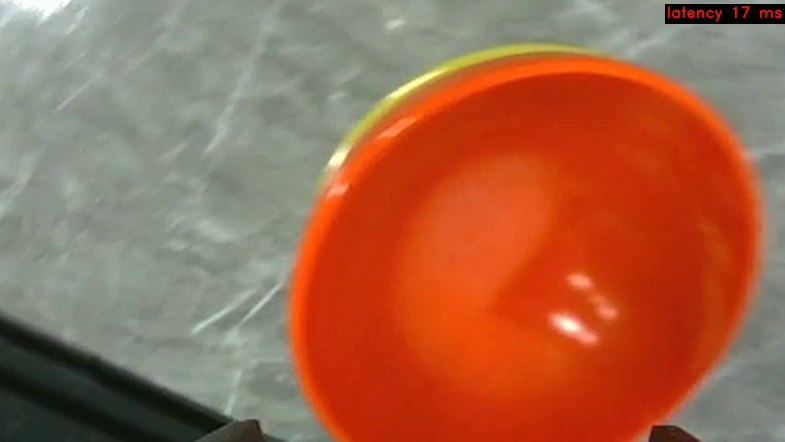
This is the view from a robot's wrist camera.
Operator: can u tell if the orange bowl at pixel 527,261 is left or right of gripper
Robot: right
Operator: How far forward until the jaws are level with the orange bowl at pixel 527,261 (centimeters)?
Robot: 6.5
